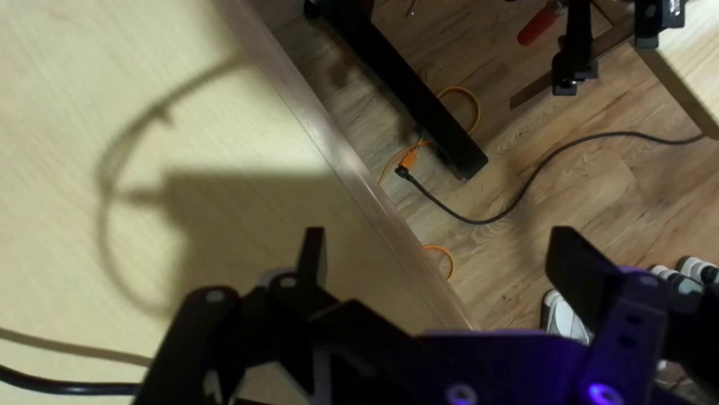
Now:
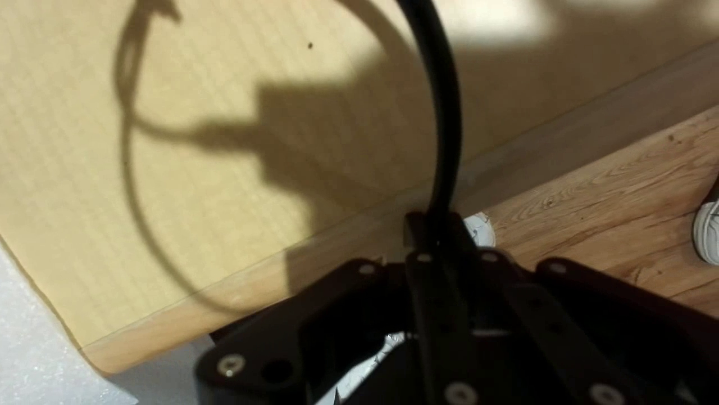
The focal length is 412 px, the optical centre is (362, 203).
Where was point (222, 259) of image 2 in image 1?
out of view
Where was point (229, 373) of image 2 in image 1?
on the gripper
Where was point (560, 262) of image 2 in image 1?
on the gripper
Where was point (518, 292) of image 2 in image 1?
on the gripper
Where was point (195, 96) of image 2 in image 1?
out of view
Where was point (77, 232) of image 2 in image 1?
out of view
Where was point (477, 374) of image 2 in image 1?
on the gripper
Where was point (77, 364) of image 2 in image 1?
out of view
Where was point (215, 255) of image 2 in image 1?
out of view
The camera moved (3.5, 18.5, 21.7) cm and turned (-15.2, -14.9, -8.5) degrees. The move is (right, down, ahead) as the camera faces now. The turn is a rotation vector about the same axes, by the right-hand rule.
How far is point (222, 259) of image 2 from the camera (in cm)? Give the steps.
Match in image 1: out of view, so can't triangulate
Depth ~ 19.2 cm
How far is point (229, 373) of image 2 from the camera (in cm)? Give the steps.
Match in image 1: it moves with the camera, so can't triangulate
Depth ~ 8.2 cm
